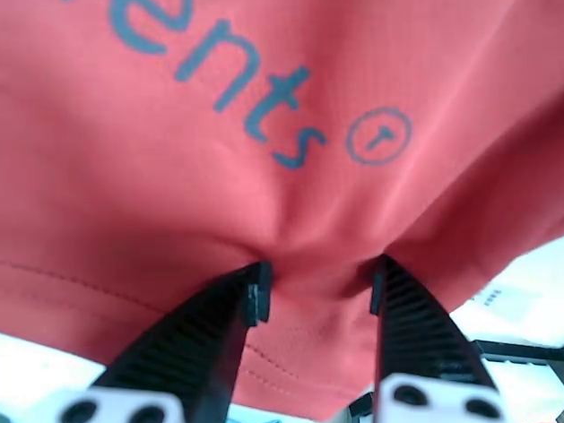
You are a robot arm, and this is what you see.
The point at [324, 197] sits 0.108 m from the camera.
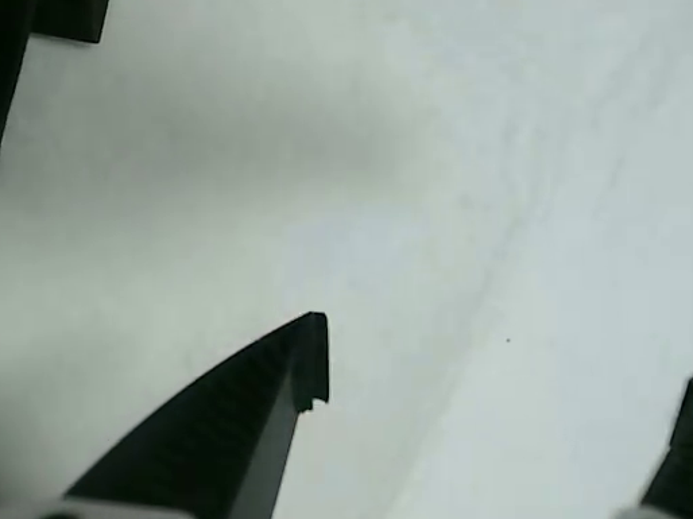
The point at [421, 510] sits 0.201 m from the camera.
